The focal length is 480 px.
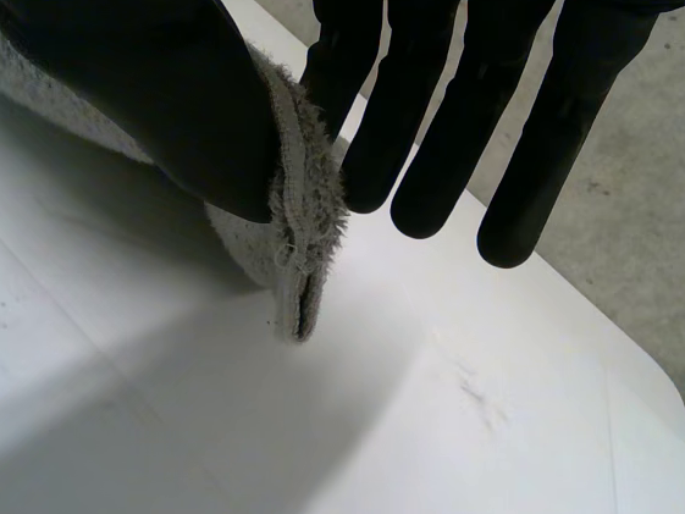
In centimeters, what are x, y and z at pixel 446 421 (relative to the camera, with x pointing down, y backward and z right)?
(8.5, -24.7, 5.4)

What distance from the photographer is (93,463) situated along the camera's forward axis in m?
0.140

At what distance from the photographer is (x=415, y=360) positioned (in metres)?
0.270

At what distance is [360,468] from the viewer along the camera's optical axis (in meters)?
0.194

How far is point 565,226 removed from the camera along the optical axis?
1.967ft

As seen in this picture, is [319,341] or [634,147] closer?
[319,341]

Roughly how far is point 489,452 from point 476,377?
52 millimetres

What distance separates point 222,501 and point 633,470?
0.311m

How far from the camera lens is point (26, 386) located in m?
0.143

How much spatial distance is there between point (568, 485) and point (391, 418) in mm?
129

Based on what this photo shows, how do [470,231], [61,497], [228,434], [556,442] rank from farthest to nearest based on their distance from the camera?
[470,231], [556,442], [228,434], [61,497]

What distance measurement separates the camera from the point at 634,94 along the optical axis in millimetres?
529

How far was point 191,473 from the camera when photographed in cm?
15.4

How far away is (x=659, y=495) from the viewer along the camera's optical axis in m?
0.329

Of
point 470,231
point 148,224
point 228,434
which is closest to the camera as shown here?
point 228,434

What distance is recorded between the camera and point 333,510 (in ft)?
0.571

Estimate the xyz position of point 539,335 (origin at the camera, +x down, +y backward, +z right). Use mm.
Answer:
(67, -409, 169)

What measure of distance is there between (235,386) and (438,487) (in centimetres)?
10.4

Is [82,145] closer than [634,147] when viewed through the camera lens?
Yes

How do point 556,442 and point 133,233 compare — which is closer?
point 133,233

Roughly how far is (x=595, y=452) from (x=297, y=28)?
24.93 inches

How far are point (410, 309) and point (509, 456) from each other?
0.330 feet

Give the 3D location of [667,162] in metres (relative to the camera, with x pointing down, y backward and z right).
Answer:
(-0.108, -0.533, 0.371)
